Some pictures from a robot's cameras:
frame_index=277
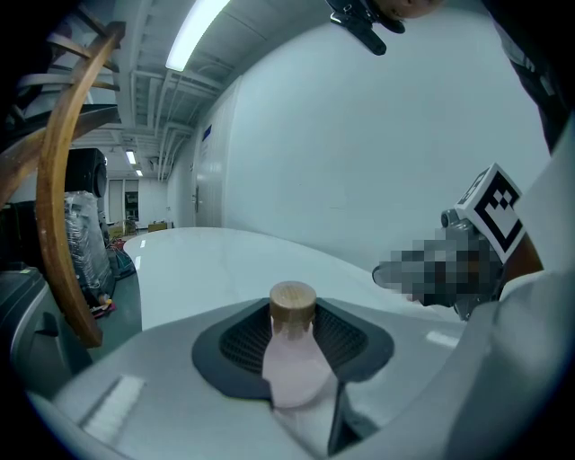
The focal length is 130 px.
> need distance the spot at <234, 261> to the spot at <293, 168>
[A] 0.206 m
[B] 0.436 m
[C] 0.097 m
B
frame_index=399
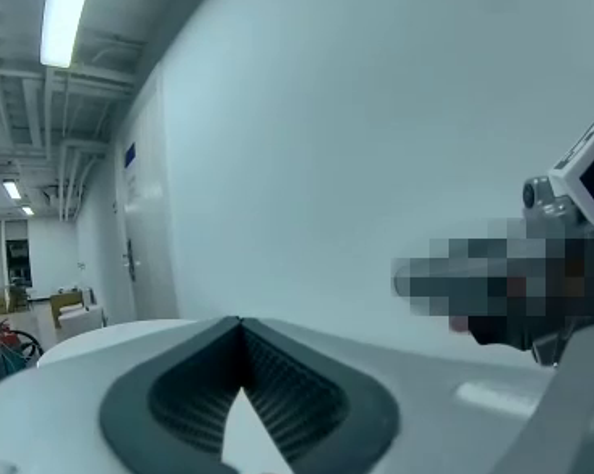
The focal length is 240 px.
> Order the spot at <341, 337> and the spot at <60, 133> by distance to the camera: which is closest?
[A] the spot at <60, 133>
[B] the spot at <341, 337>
B
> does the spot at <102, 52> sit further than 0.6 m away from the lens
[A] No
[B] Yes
B
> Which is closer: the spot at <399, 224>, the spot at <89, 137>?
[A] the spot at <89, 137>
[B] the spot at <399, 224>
B
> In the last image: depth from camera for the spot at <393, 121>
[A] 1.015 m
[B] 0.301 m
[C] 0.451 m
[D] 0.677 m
C
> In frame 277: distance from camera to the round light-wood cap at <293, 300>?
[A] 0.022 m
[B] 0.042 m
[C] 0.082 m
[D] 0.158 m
C
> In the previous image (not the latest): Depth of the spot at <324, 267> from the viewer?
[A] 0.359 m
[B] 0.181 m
A
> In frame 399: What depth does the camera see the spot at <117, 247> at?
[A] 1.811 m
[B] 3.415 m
A
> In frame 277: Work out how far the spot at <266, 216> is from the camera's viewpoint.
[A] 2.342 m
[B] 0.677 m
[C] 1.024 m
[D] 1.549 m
B
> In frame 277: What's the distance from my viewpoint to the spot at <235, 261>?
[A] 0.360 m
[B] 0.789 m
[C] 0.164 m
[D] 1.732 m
A
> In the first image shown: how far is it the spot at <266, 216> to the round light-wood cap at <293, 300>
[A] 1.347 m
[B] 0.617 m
B
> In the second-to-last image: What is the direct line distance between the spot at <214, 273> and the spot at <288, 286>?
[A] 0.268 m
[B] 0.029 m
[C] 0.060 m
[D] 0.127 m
A
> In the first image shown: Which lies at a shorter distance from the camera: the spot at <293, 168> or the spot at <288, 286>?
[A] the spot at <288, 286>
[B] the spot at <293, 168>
A
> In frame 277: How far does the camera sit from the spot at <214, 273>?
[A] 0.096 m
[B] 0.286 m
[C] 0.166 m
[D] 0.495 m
B
